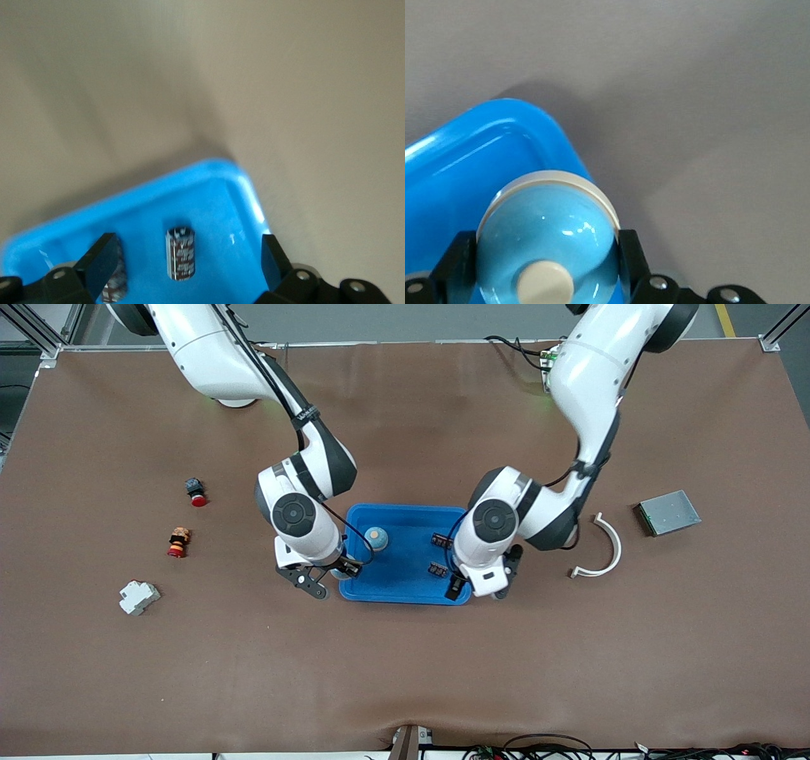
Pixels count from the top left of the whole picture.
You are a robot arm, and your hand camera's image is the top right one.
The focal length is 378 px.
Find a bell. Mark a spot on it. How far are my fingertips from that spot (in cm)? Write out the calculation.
Where the fingertips would meet: at (546, 246), depth ≈ 16.4 cm
Bell: at (544, 240), depth ≈ 13.4 cm
Forward = object depth - fingertip depth = 13.4 - 16.4 = -3.0 cm
Right of the fingertips ≈ 0.1 cm
Down from the fingertips ≈ -1.3 cm
Distance = √(forward² + right² + down²) = √((-3.0)² + 0.1² + (-1.3)²) = 3.3 cm
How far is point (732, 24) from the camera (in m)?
0.230
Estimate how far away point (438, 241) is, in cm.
25.1
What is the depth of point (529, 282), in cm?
13.0
